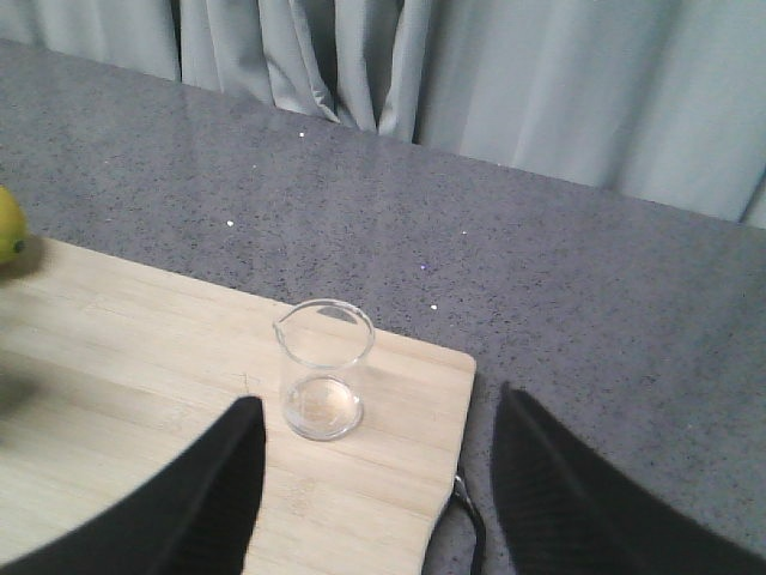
how far ahead of the gripper tips is the lemon along its axis
A rough figure will do. Reply in plain English.
26 cm.
State the lateral offset of the lemon with respect to the gripper tips. A rough figure will do. Reply in plain English.
About 23 cm to the left, I think.
